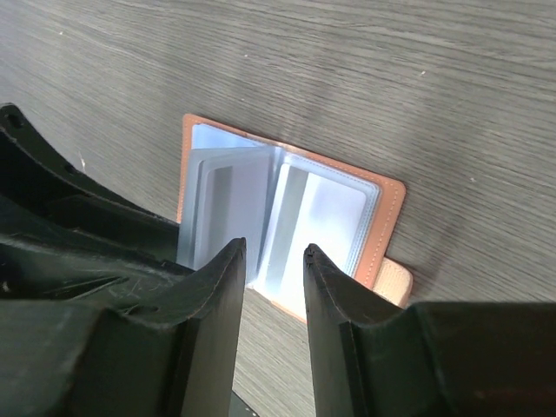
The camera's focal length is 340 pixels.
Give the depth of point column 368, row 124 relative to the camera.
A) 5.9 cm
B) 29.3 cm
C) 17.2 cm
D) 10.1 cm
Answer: C
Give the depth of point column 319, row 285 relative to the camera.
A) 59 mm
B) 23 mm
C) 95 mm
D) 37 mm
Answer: C
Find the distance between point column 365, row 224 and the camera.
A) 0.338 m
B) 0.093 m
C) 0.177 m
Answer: C
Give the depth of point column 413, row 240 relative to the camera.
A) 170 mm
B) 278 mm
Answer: A
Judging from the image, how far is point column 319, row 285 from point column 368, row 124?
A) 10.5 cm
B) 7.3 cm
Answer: A
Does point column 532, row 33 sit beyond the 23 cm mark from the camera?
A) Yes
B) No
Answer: B
